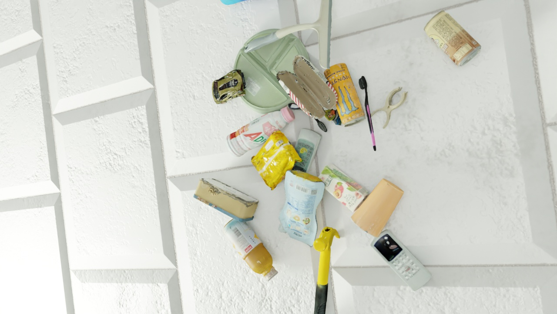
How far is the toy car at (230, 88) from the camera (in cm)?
109.6
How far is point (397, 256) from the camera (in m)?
0.929
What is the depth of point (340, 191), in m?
0.959
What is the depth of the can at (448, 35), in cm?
85.8
